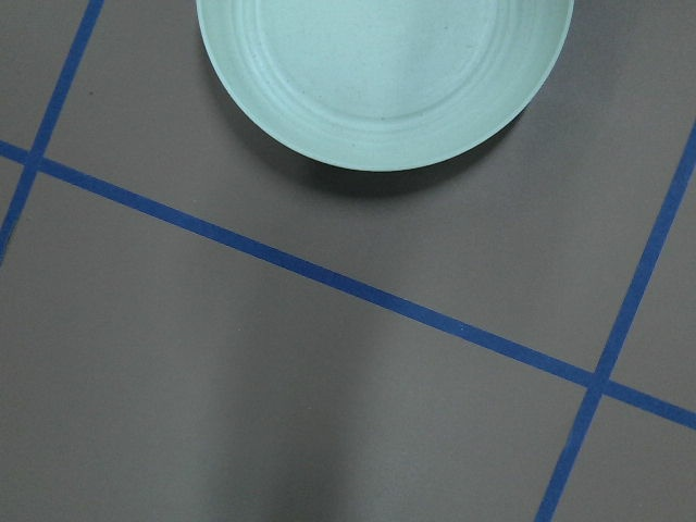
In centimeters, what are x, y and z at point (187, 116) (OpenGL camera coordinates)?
(-10.8, 9.6, -33.7)

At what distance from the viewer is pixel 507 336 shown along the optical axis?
0.33m

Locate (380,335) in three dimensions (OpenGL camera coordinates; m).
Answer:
(0.021, -0.050, -0.330)

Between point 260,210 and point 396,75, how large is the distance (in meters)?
0.12

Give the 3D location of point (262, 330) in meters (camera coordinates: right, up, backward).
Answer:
(-0.057, -0.047, -0.334)

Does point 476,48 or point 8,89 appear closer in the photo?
point 476,48

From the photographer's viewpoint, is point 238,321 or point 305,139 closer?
point 305,139

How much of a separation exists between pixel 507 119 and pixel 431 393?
178 millimetres

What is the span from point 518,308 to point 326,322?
0.12 meters

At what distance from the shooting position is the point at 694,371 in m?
0.32

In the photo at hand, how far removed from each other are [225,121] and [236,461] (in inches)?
8.98

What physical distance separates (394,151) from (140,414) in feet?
0.80

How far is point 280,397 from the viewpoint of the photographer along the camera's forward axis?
334mm

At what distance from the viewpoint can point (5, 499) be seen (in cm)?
34.6

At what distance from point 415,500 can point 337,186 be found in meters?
0.21

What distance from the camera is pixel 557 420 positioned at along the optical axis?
32.4cm

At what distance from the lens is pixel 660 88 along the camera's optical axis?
31.9 centimetres

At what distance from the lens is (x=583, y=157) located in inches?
12.66

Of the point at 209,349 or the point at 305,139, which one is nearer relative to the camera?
the point at 305,139

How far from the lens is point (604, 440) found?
12.68 inches

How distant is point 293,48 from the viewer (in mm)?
324
